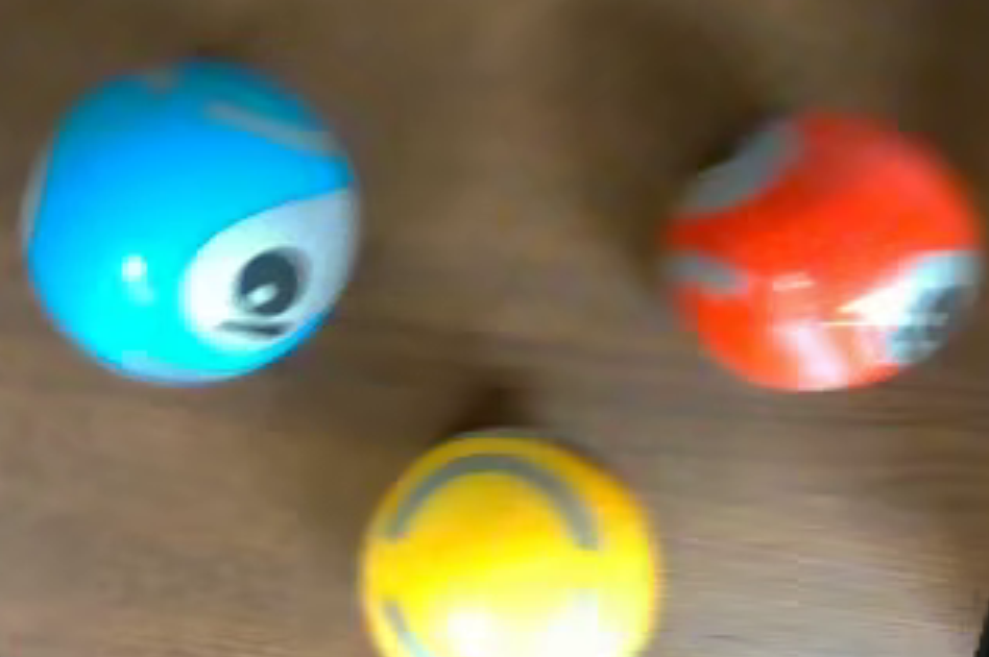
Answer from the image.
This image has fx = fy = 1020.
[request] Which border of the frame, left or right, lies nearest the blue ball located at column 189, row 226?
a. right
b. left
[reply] b. left
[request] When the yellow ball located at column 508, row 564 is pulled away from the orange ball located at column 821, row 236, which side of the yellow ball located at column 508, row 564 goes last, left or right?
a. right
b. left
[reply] a. right
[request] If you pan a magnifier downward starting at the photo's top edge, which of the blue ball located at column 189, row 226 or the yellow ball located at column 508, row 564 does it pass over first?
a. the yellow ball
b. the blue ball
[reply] b. the blue ball
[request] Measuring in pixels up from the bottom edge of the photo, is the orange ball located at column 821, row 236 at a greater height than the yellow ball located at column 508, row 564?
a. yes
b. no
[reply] a. yes
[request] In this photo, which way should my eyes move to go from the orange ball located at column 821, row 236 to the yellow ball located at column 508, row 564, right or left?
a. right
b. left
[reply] b. left
